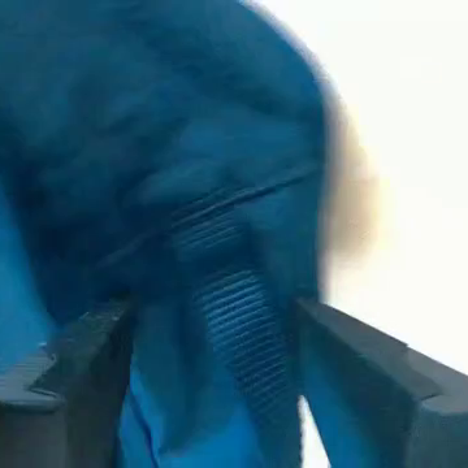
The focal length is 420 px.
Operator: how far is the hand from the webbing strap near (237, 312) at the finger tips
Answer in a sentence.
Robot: The webbing strap near (237, 312) lies roughly 0.6 centimeters from the fingertips.
